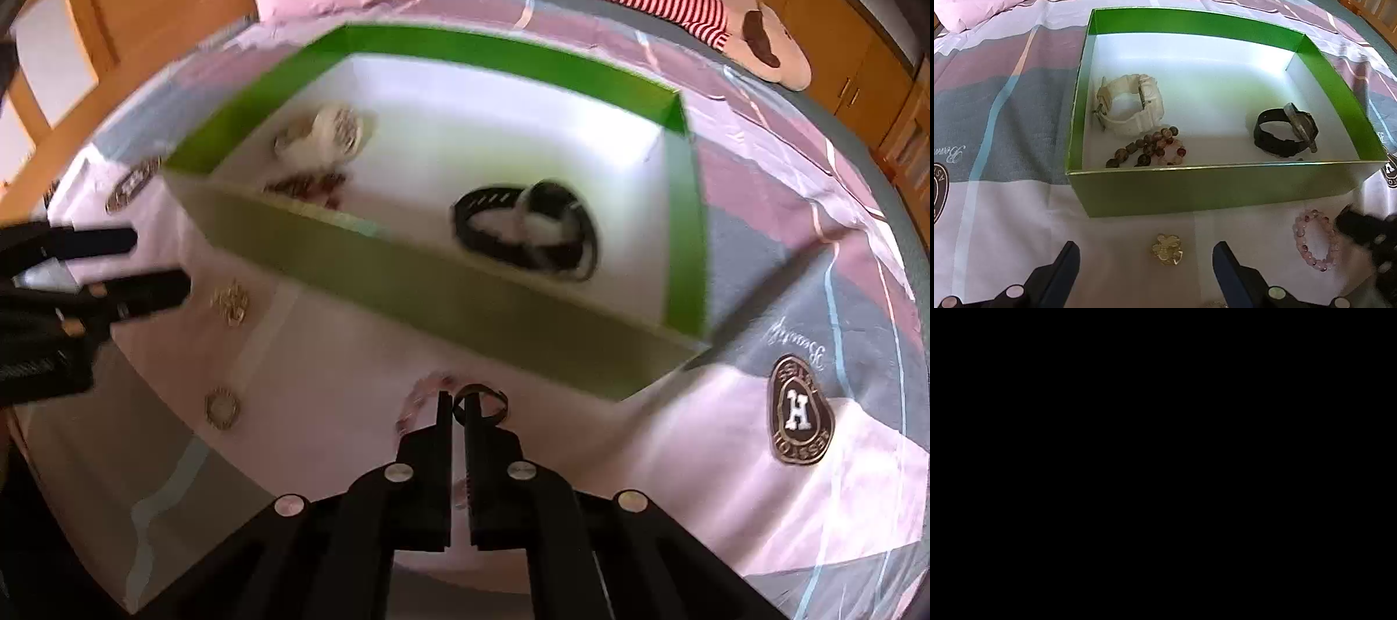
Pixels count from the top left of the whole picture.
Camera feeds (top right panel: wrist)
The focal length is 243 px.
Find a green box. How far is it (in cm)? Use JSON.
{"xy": [1224, 189], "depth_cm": 15.2}
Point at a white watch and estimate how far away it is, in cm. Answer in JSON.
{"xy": [1129, 105], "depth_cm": 23.6}
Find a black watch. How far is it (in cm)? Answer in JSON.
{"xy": [1287, 129], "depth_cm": 23.7}
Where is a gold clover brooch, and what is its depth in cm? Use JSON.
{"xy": [1167, 248], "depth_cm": 17.5}
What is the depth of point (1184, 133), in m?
0.224
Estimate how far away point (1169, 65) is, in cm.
26.9
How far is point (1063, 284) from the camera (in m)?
0.091
